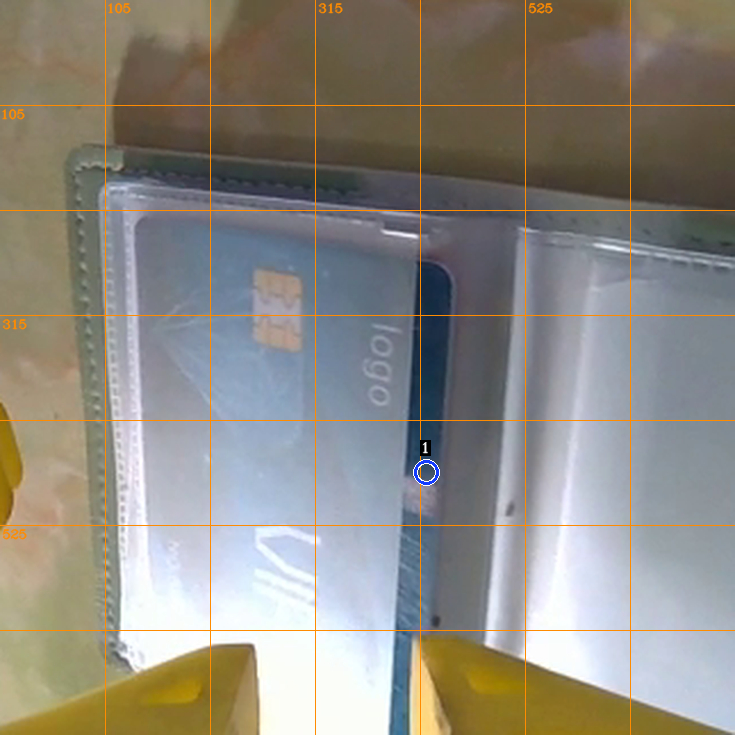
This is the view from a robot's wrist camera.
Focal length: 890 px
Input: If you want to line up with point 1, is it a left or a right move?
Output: Pretty sure it's right.
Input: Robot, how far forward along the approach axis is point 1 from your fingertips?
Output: 2.9 centimetres in the pointing direction.
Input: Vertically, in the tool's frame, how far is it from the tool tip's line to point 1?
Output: I'd say 0.7 centimetres up.
